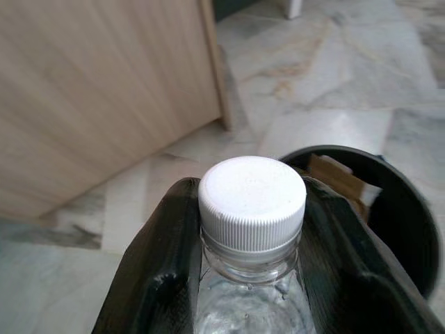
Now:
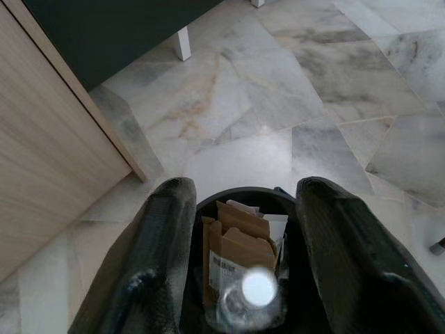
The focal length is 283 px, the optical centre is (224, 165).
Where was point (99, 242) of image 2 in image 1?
[176, 176]
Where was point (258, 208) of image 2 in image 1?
[352, 171]
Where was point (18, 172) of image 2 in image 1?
[136, 86]
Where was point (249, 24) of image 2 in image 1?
out of view
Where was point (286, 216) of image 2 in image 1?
[380, 190]
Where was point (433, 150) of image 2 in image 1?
out of view
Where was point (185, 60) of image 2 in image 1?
[291, 19]
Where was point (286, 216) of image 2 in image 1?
[380, 189]
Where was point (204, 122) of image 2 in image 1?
[298, 85]
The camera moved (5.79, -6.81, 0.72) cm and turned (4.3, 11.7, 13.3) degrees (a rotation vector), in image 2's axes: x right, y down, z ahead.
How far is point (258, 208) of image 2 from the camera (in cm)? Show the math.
In image 1: (352, 171)
Lens distortion: small
Without the rotation = (352, 171) rotated by (-4.3, -11.7, -13.3) degrees = (288, 170)
Shift in y = 170 - 208 = -38 px
Pixels from centre = 170 - 165 = 5 px
Depth = (focal length · move down - pixels from centre · move ahead) / shift = (283 · (-6.81) - 5 · 0.72) / (-38) = (-1927.23 - 3.6) / (-38) = -1930.83 / (-38) = 50.8 cm
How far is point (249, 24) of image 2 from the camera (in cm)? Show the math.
In image 1: out of view, so can't triangulate
Depth ≈ 107.9 cm
